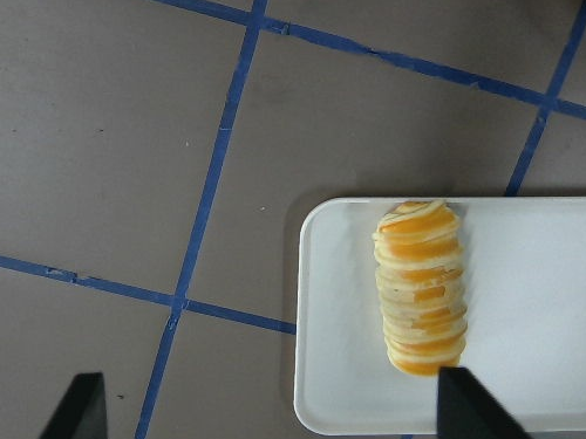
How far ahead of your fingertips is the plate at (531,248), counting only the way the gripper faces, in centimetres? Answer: 28.7 centimeters from the fingertips.
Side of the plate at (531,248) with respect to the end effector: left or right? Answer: From what I can see, right.
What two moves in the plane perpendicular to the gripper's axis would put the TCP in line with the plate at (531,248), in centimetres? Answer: Move 23.7 centimeters to the right and 2.7 centimeters down.
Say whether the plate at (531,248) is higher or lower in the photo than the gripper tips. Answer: The plate at (531,248) is higher in the photo.
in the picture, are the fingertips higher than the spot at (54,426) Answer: Yes.
